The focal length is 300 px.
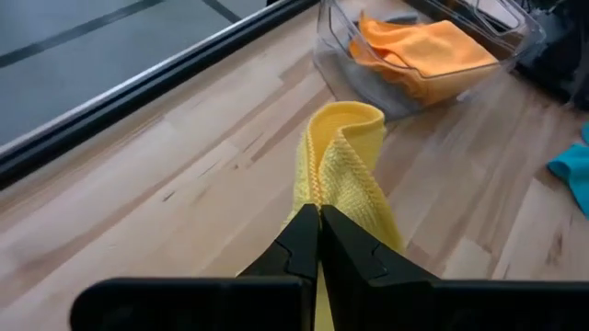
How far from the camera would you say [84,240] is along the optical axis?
0.833 feet

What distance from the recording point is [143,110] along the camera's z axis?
32.7cm

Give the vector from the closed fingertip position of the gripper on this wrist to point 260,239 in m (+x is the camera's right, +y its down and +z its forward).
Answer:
(-0.044, 0.048, 0.171)

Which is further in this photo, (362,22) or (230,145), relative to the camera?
(362,22)

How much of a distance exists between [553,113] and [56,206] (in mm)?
641

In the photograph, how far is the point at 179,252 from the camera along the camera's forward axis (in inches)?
10.33

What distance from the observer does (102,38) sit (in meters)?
1.53

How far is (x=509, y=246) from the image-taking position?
32.1cm

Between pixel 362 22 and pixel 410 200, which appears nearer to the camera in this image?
pixel 410 200

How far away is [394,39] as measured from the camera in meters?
0.39

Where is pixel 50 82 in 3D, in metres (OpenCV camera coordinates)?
(-1.134, -0.396, 1.356)

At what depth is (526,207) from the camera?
0.35 metres

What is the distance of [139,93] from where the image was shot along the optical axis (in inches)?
12.69

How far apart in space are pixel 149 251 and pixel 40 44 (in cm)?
177.6

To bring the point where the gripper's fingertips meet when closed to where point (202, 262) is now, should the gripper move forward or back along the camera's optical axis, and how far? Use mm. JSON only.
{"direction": "forward", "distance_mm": 152}

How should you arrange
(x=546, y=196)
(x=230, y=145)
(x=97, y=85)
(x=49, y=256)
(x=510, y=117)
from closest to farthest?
(x=49, y=256) < (x=230, y=145) < (x=546, y=196) < (x=510, y=117) < (x=97, y=85)

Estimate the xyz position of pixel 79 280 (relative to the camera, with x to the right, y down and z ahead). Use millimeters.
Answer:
(-176, 91, 239)

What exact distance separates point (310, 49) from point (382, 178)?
0.22 metres

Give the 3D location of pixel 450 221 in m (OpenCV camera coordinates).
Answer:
(0.169, 0.058, 0.325)

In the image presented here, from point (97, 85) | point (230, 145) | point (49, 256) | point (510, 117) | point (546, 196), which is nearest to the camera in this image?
point (49, 256)

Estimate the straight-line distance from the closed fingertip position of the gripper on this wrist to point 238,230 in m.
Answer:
0.19

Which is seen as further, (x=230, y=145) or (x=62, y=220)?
(x=230, y=145)

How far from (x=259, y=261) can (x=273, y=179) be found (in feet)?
0.82

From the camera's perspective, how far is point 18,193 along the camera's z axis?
10.36 inches

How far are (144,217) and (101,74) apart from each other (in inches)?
58.45

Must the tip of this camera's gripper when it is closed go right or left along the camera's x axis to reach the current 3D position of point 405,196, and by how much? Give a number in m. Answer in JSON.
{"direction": "right", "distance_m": 0.111}

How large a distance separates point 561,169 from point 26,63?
6.421 ft
